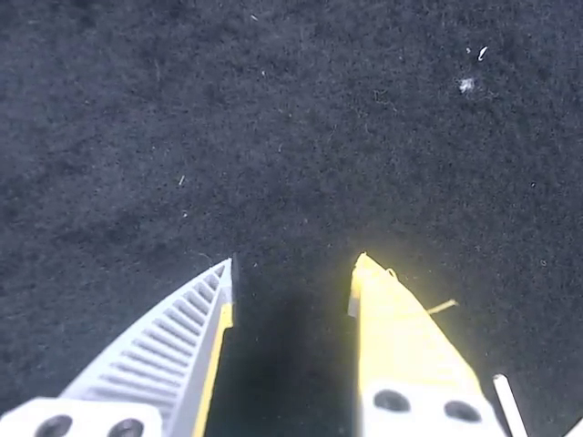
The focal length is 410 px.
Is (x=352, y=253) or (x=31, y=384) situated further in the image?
(x=352, y=253)

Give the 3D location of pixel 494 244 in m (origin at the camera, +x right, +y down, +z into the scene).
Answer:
(0.091, 0.013, 0.178)

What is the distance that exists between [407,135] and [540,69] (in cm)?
7.9

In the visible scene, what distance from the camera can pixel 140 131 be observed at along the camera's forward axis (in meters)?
0.134

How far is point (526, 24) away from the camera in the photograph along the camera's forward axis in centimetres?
18.7

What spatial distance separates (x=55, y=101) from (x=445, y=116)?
0.474ft

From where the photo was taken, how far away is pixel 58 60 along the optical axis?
0.420 feet

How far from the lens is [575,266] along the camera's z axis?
19.0 cm

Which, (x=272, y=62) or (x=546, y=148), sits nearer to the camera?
(x=272, y=62)

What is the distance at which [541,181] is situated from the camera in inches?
7.36

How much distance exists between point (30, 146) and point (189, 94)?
0.051 meters

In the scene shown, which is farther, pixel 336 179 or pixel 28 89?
pixel 336 179

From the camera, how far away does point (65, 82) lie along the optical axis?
0.421 feet

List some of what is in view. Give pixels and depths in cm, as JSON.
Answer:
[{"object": "tablecloth", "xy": [274, 137], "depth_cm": 14.8}]

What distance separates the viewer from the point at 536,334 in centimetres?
18.2

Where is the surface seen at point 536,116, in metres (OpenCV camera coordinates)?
(0.115, -0.043, 0.187)

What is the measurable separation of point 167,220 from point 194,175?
0.058 feet

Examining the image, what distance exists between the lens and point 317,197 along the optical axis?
0.500 ft
